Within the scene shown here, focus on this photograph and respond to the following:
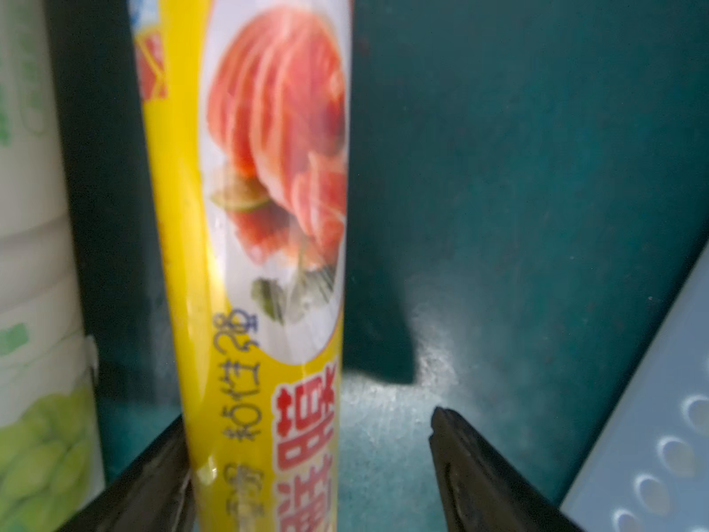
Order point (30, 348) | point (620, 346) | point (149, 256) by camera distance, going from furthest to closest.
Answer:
point (620, 346) → point (149, 256) → point (30, 348)

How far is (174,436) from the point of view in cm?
7.6

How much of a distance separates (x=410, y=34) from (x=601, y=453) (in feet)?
0.474

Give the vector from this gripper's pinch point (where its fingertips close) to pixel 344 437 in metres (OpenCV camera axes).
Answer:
(0.007, 0.010, 0.013)

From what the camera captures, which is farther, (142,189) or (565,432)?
(565,432)

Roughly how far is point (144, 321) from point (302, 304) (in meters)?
0.061

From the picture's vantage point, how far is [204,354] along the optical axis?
0.190ft

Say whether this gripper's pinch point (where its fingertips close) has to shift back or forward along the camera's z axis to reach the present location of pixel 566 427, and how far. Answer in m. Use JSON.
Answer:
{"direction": "forward", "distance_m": 0.026}

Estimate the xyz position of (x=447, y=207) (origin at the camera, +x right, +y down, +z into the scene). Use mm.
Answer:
(27, -16, 90)

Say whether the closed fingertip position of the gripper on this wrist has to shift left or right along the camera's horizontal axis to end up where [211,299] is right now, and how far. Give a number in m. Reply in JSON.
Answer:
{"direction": "left", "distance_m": 0.017}

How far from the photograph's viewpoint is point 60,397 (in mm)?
66

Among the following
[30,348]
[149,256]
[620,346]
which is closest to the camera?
[30,348]

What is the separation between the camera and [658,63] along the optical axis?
0.287 feet

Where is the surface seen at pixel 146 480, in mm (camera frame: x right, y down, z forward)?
(-46, 45, 62)

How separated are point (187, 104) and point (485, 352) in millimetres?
107

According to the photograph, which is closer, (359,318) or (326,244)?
(326,244)

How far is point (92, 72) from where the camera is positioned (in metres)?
0.066

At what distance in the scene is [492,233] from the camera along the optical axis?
9.5 cm

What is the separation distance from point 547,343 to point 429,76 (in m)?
0.090

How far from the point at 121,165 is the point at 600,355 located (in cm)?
16.1

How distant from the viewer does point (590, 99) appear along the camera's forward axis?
87 mm

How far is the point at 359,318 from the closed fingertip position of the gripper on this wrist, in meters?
0.034

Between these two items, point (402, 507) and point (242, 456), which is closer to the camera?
point (242, 456)

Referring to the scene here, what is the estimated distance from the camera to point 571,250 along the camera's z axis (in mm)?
100

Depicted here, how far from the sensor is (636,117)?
91 mm

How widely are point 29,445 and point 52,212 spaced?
49mm

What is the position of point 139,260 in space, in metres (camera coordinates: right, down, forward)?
(-0.063, -0.002, 0.080)
